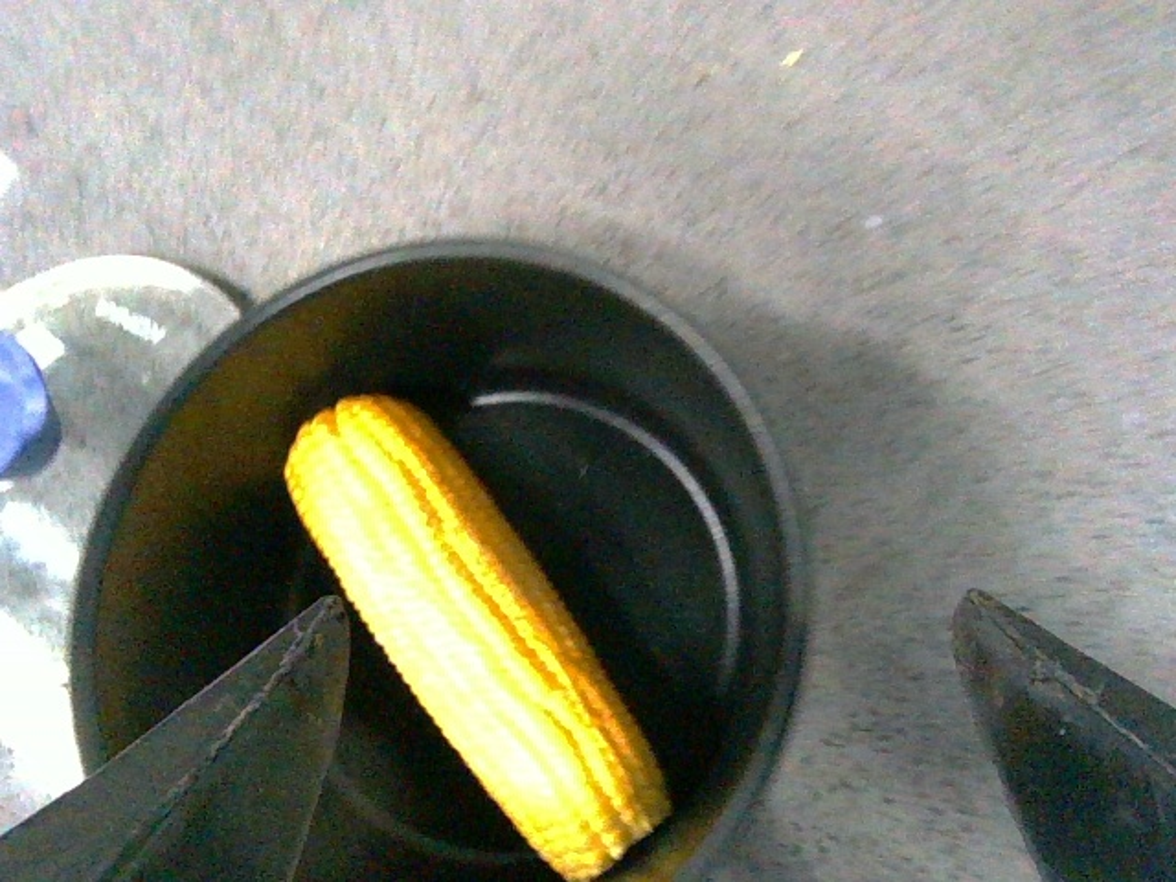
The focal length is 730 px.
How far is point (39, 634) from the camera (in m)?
0.258
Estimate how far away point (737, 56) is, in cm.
29.4
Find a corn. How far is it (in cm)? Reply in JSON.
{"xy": [460, 605], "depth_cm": 19.2}
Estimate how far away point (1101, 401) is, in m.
0.234
